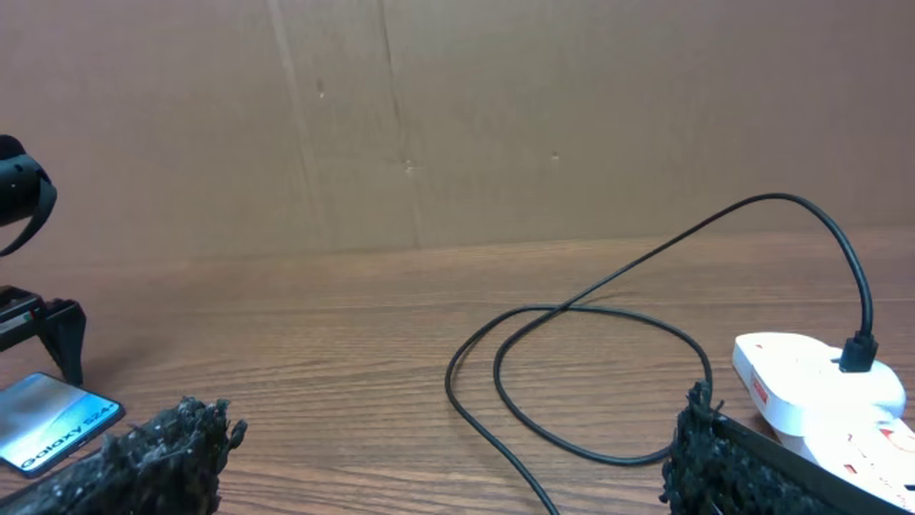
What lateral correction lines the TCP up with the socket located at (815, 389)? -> Right by 8.3 inches.
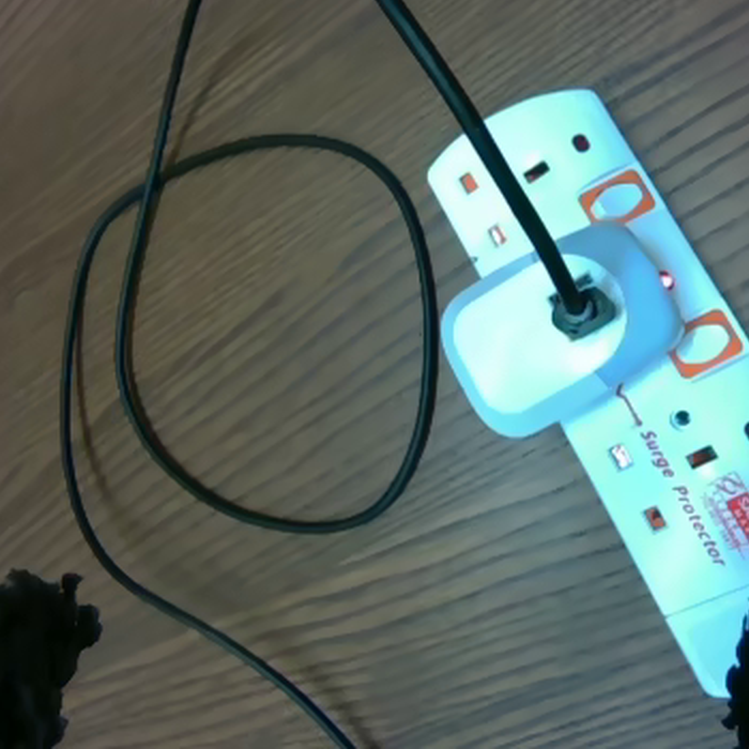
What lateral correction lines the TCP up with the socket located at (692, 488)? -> Right by 3.4 inches.
